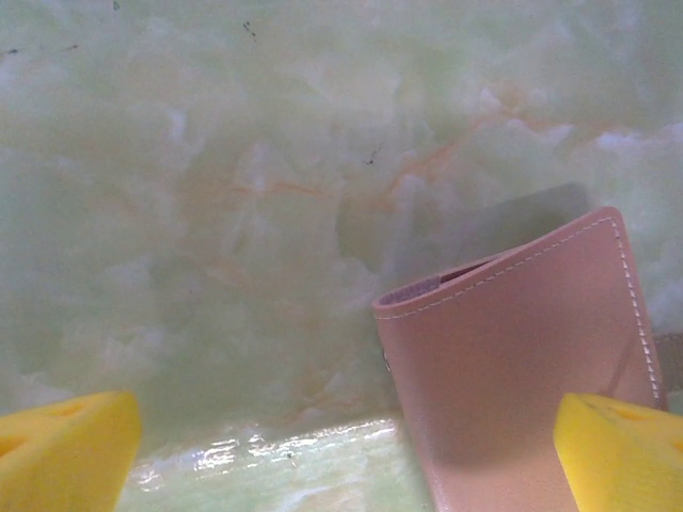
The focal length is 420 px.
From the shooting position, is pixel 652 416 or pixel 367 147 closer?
pixel 652 416

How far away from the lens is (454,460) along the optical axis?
106mm

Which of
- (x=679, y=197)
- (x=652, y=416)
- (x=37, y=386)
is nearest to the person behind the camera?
(x=652, y=416)

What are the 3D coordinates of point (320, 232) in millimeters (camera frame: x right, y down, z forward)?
(-5, -6, 107)

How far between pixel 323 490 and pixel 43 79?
121mm

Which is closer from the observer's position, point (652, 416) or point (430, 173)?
point (652, 416)

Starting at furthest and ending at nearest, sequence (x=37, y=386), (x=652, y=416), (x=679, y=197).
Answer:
1. (x=679, y=197)
2. (x=37, y=386)
3. (x=652, y=416)

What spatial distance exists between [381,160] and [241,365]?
0.208ft

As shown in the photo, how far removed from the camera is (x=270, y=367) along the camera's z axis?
107 mm

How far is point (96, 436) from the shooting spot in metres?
0.08

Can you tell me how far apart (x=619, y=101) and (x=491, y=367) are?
90mm

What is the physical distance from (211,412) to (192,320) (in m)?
0.02

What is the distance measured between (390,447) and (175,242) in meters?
0.08

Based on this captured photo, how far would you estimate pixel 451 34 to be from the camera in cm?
11.1

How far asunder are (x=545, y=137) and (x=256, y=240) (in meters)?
0.09

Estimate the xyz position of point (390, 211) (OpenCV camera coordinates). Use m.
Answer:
(0.013, -0.012, 0.111)

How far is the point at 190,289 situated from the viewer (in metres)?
0.10

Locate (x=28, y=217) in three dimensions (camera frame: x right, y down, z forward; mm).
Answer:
(-70, -9, 92)

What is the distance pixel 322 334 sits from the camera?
10.9 cm

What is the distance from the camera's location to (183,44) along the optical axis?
9.6 cm

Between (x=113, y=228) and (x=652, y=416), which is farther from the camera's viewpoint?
(x=113, y=228)

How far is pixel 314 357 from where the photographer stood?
0.11 metres

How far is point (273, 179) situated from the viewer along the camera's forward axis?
0.10 metres
